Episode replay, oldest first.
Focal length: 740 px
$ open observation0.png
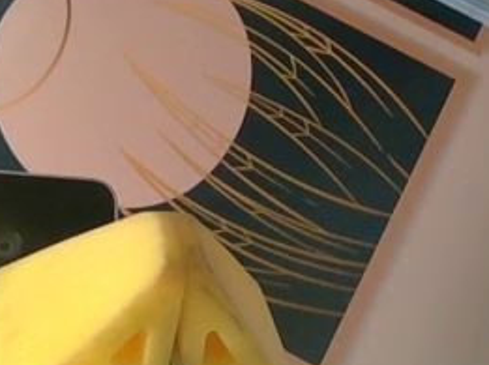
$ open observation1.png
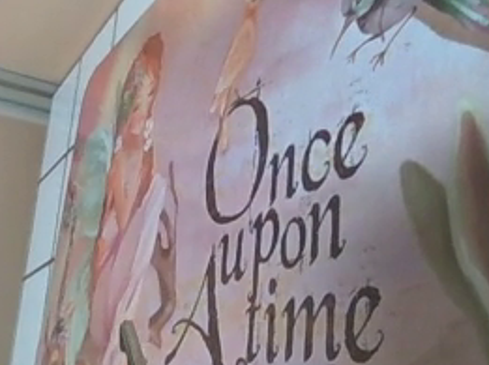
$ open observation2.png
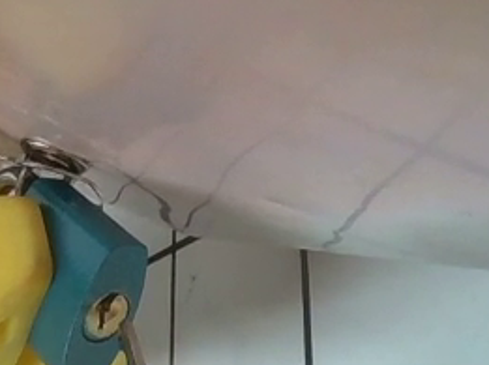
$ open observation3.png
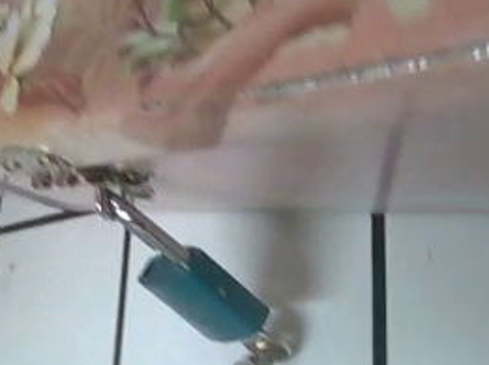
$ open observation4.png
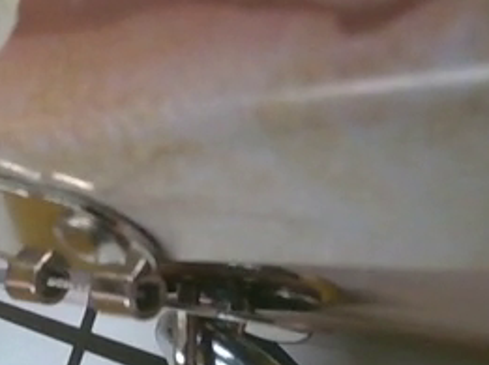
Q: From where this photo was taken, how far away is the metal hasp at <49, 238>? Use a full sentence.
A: In this image, the depth of the metal hasp at <49, 238> is roughly 54 mm.
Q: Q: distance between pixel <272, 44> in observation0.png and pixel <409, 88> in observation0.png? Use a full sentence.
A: The Euclidean distance from pixel <272, 44> in observation0.png to pixel <409, 88> in observation0.png measures 138 mm.
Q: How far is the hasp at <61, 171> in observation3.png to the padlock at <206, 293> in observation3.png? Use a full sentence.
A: In the real scene, the hasp at <61, 171> in observation3.png and the padlock at <206, 293> in observation3.png are separated by 46 mm, point to point.
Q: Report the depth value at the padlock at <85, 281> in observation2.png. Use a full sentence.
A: Looking through the camera, the padlock at <85, 281> in observation2.png is about 106 mm away.
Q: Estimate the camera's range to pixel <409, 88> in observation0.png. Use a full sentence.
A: The range from the camera to pixel <409, 88> in observation0.png is 734 mm.
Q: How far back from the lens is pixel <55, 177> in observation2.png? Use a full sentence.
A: Along the camera's viewing axis, pixel <55, 177> in observation2.png is 121 mm out.
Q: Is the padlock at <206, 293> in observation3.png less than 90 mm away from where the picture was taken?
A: no
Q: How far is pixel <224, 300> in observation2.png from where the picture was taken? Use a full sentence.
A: From where the picture was taken, pixel <224, 300> in observation2.png is about 293 mm away.
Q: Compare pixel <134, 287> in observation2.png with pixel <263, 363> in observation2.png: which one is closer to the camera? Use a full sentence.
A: When pixel <134, 287> in observation2.png and pixel <263, 363> in observation2.png are compared by distance to the camera, the closer is pixel <134, 287> in observation2.png.
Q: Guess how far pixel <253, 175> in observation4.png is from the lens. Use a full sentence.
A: The z-distance from the camera to pixel <253, 175> in observation4.png is 37 mm.
